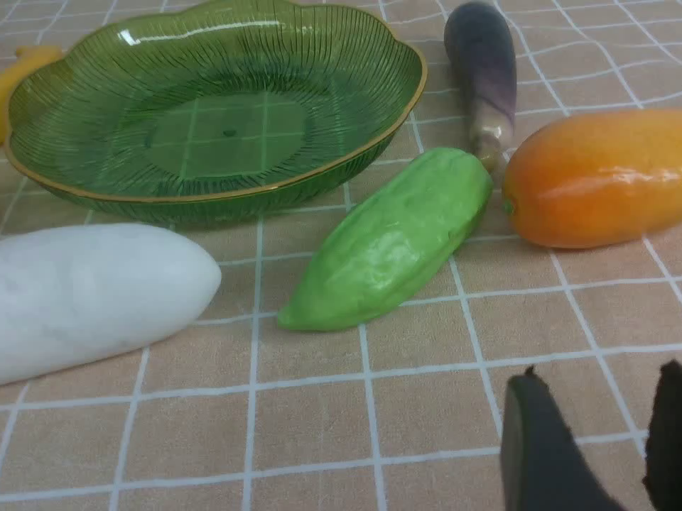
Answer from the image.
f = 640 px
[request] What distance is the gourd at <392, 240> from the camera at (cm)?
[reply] 26.8
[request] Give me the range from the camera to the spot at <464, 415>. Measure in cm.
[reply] 25.1
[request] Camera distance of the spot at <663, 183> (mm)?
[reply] 283
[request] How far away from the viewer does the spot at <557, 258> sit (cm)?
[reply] 31.4
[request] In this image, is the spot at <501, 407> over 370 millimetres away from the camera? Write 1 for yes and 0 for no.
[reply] 0
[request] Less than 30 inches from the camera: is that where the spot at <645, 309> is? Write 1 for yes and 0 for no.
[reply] 1
